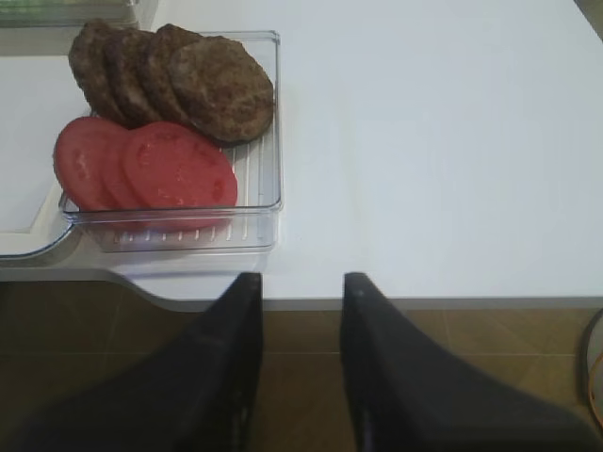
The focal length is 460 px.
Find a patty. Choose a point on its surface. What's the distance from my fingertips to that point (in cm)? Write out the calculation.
Where the fingertips would meet: at (302, 305), depth ≈ 12.2 cm
Patty: at (224, 91), depth ≈ 35.5 cm
Forward = object depth − fingertip depth = 35.5 − 12.2 = 23.3 cm
Right of the fingertips ≈ -6.1 cm
Down from the fingertips ≈ -11.8 cm
Distance = √(forward² + right² + down²) = √(23.3² + (-6.1)² + (-11.8)²) = 26.8 cm
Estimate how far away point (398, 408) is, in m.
0.060
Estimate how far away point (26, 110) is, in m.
0.396
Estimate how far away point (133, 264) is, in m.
0.308
